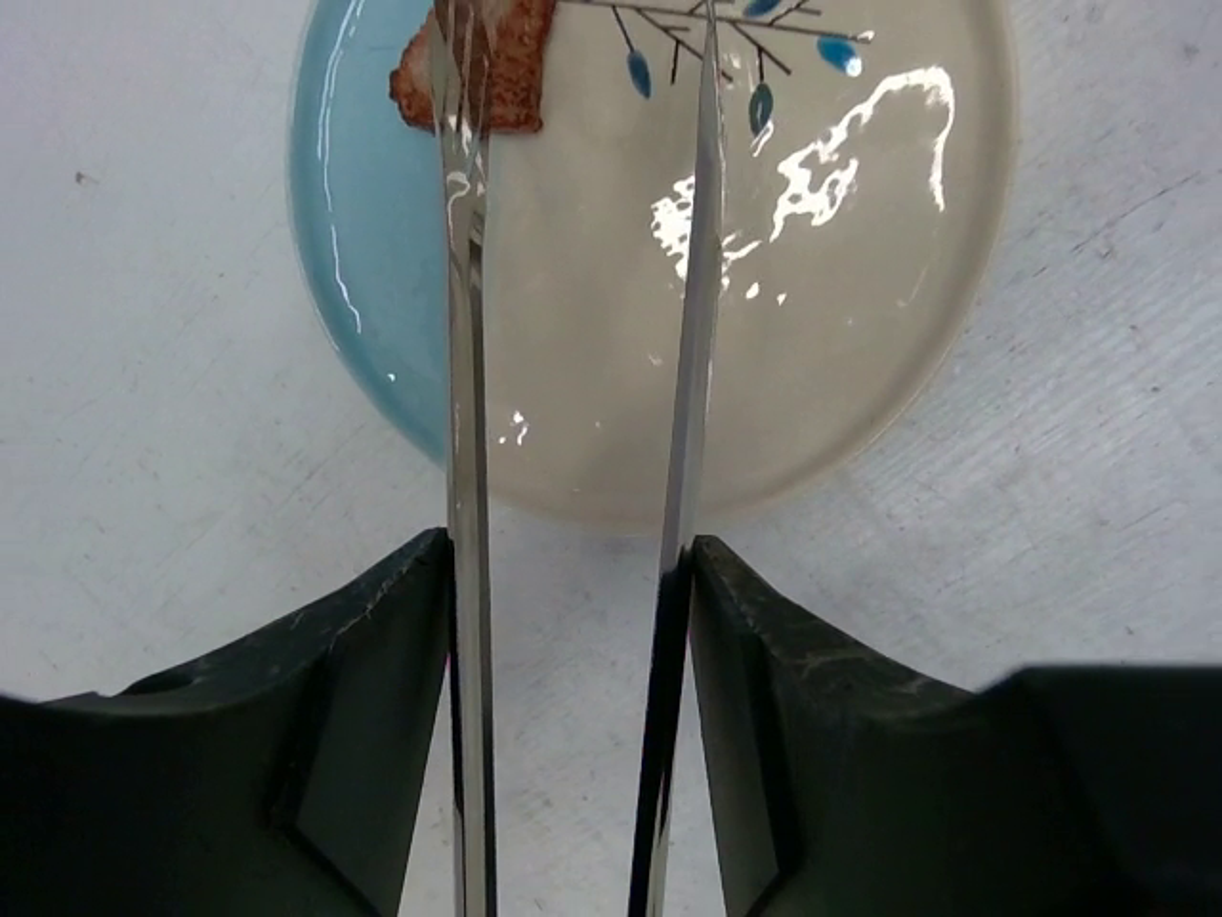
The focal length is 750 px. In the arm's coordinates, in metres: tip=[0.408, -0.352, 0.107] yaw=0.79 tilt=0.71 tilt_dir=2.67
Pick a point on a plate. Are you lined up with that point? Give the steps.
Plate: at (867, 109)
Where the gripper would land, going straight down: (655, 460)
Gap right in the image ≈ 0.056 m
Gap up in the image ≈ 0.097 m
Image right, in the arm's axes = (cos(yaw), sin(yaw)) = (cos(0.79), sin(0.79)) = (0.704, 0.710)
Image up, in the arm's axes = (-sin(yaw), cos(yaw)) = (-0.710, 0.704)
Move = gap right * image right + gap up * image up = 0.056 * (0.704, 0.710) + 0.097 * (-0.710, 0.704) = (-0.029, 0.108) m
Target = tip + move = (0.408, -0.352) + (-0.029, 0.108) = (0.379, -0.244) m
Length of the move = sqrt((-0.029)^2 + 0.108^2) = 0.112 m
Lined up (within 0.02 m)? 0.112 >= 0.02, so no
